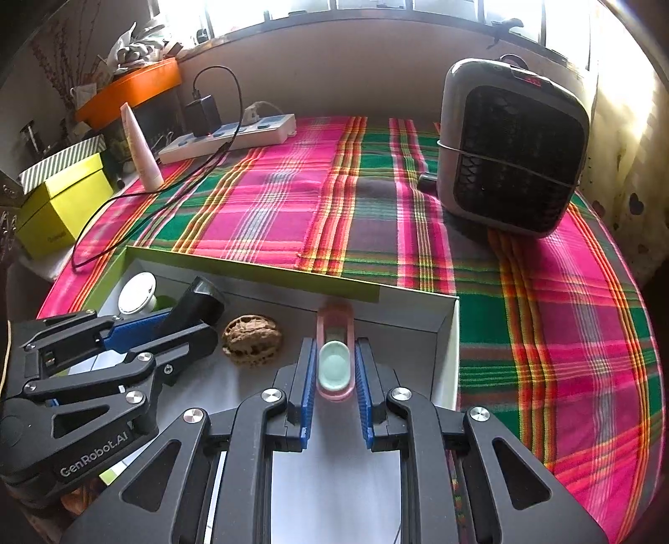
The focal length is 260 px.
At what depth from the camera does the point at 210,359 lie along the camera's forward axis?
13.6 cm

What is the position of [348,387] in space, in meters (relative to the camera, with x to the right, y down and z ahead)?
(0.007, 0.045, 0.103)

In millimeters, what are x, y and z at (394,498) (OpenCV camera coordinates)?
(29, 100, 84)

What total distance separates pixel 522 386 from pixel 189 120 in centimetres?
52.1

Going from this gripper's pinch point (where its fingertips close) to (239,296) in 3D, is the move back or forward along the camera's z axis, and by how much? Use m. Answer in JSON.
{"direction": "forward", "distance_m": 0.030}

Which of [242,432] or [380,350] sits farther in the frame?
[380,350]

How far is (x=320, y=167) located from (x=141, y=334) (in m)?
0.233

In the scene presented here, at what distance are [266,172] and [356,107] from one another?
0.290 m

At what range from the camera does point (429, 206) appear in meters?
0.202

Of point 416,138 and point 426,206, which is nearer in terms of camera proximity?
point 426,206

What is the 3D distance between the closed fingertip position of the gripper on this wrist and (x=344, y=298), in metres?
0.028

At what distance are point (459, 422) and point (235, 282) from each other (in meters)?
0.135

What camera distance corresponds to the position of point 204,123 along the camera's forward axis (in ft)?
1.075

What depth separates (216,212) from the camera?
0.746 ft

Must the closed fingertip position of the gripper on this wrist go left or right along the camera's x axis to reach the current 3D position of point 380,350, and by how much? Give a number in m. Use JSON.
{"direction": "right", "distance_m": 0.024}

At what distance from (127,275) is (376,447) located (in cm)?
21.9

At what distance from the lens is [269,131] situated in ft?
1.010

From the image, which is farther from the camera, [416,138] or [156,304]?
[416,138]

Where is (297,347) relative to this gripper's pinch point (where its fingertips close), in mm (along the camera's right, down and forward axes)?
(-20, 0, 8)

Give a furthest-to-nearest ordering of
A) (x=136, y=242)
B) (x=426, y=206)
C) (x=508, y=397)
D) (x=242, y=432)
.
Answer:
(x=136, y=242) → (x=426, y=206) → (x=508, y=397) → (x=242, y=432)

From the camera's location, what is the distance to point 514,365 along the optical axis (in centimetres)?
11.6

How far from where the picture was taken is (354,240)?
18.6 cm

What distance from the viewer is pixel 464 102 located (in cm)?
11.9

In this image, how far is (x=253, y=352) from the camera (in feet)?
0.385

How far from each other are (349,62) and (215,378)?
1.704ft

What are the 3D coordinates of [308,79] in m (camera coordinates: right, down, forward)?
(-0.047, -0.392, 0.387)

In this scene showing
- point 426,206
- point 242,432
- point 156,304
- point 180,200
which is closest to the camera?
point 242,432
